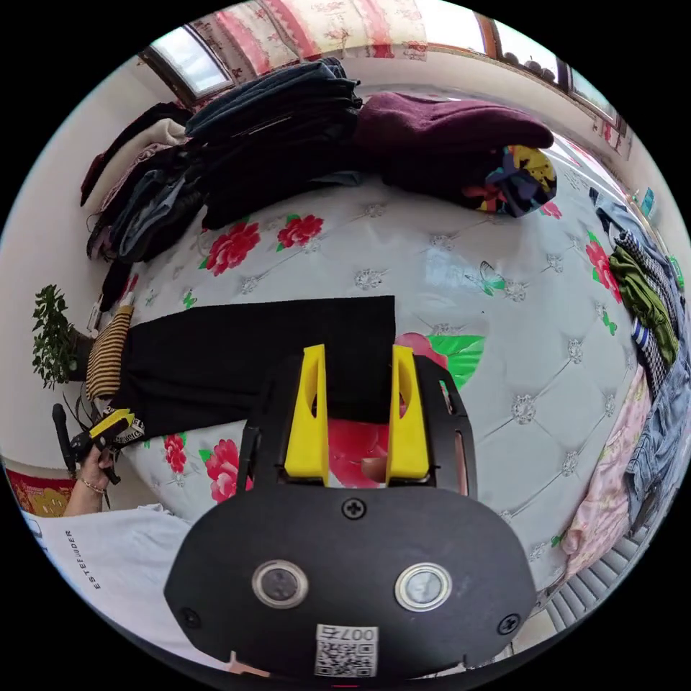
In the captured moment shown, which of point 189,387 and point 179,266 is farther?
point 179,266

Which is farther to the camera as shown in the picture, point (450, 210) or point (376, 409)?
point (450, 210)

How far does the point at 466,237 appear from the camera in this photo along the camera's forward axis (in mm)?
245

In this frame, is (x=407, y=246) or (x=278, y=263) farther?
(x=278, y=263)

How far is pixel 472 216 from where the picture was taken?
251 millimetres

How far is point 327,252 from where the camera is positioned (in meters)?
0.294

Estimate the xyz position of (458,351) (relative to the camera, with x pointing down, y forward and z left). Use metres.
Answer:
(0.001, 0.212, -0.133)

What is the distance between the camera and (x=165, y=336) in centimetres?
33.6

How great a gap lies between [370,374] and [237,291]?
0.275m

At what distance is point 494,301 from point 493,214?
18.3 centimetres

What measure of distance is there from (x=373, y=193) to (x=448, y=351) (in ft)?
1.034

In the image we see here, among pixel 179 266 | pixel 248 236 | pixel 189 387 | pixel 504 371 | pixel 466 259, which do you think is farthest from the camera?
pixel 179 266

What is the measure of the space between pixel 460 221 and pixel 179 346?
0.553 m

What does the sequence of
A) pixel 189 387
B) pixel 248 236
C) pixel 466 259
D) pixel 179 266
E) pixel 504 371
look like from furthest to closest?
pixel 179 266 → pixel 248 236 → pixel 189 387 → pixel 466 259 → pixel 504 371

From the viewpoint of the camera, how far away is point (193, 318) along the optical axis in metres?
0.328

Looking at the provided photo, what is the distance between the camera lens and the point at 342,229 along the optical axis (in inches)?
11.81

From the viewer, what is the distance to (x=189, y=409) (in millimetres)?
282

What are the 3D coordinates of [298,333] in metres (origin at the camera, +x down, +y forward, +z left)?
(-0.022, 0.264, 0.062)

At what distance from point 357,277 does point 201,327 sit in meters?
0.292

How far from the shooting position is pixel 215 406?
0.885 feet

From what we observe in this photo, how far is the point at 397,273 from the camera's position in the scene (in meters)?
0.256

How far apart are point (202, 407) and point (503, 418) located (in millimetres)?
428

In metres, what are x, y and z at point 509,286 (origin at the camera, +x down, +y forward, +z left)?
(-0.088, 0.213, -0.227)
